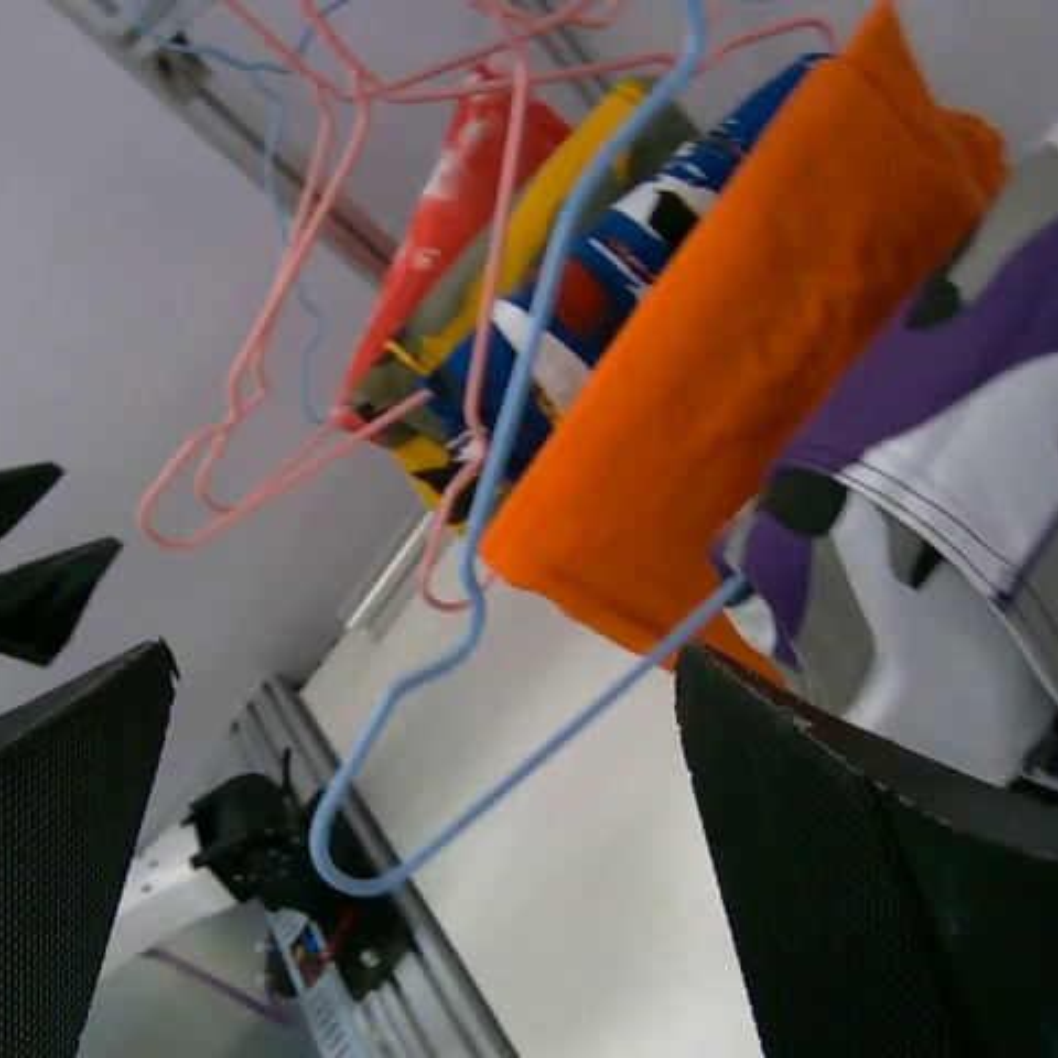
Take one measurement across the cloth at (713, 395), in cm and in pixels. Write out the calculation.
Actual size ≈ 26.1 cm
Endpoints: (563, 606), (929, 93)
Size in the image = √((929 − 563)² + (606 − 93)²) = 630 px
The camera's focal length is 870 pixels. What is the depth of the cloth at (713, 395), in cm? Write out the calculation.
Distance = focal length × actual size ÷ size in the image = 870 × 26.1 ÷ 630 = 36.0 cm
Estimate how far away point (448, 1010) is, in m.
0.607
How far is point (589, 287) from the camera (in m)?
0.405
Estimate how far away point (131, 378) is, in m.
0.809
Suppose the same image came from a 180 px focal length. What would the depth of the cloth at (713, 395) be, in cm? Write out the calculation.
Distance = focal length × actual size ÷ size in the image = 180 × 26.1 ÷ 630 = 7.5 cm
